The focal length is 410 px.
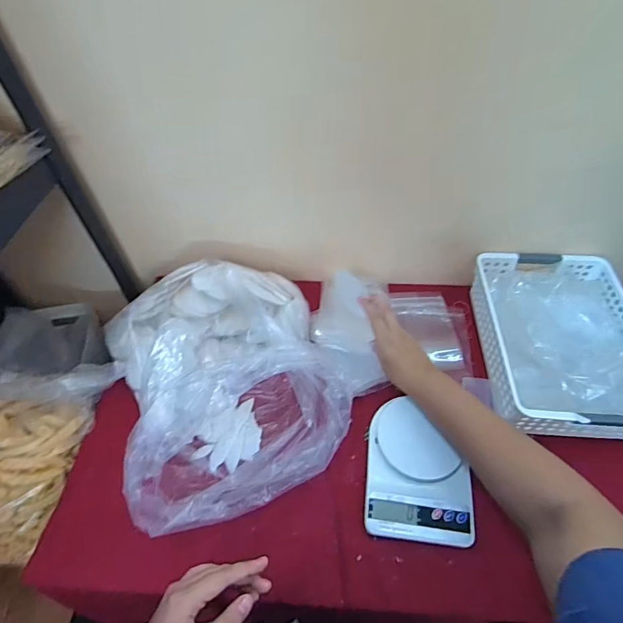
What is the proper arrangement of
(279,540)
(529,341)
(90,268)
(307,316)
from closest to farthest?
1. (279,540)
2. (529,341)
3. (307,316)
4. (90,268)

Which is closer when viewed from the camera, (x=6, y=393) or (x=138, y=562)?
(x=138, y=562)

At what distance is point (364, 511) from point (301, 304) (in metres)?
0.308

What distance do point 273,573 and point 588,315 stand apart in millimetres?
575

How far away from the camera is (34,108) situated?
54.7 centimetres

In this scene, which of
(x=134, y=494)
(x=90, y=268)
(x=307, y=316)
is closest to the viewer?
(x=134, y=494)

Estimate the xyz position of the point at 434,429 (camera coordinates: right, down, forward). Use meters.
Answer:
(0.164, 0.158, 0.548)

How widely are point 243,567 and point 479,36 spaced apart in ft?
2.497

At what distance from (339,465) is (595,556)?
0.310 meters

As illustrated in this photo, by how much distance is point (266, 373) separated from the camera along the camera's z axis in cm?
50.4

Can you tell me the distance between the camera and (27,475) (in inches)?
21.32

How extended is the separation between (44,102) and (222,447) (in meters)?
0.525

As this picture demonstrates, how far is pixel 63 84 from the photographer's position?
1.802 feet

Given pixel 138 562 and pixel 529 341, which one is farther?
pixel 529 341

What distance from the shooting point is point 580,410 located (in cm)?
51.2

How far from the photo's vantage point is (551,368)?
543 mm

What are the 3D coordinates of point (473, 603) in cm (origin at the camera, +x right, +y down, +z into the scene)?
(18.2, 32.8, 46.1)

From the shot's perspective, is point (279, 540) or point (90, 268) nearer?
point (279, 540)

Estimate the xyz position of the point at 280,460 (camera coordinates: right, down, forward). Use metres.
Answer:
(-0.041, 0.194, 0.536)

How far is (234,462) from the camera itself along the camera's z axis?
564 millimetres

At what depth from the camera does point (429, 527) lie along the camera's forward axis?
0.498 meters

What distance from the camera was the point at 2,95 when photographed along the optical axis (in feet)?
1.706

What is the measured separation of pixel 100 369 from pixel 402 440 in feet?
1.475
